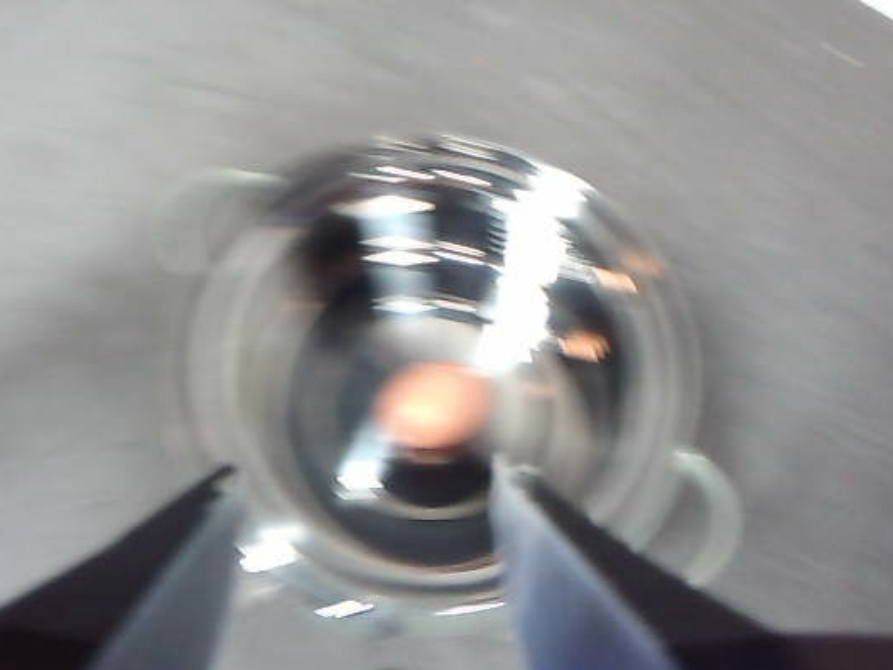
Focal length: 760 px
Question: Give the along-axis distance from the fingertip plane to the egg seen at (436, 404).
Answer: approx. 26.1 centimetres

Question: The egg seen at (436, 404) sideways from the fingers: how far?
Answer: 2.9 centimetres right

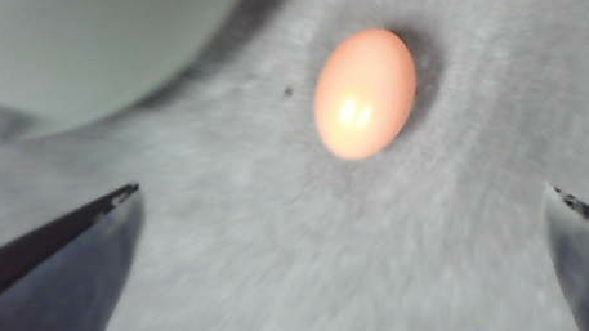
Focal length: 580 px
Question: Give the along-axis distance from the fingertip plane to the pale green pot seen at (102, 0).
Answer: approx. 10.5 centimetres

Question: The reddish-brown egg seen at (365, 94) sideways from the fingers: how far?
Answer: 0.3 centimetres right

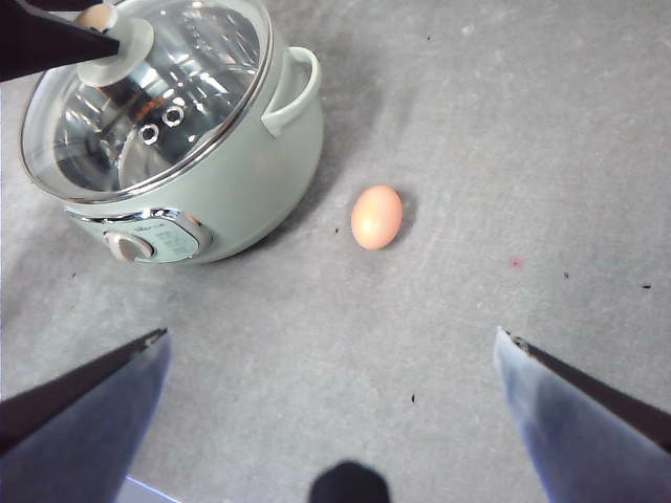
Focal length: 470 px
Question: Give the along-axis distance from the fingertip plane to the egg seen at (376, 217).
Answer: approx. 26.7 centimetres

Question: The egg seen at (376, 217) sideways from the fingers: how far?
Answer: 2.7 centimetres right

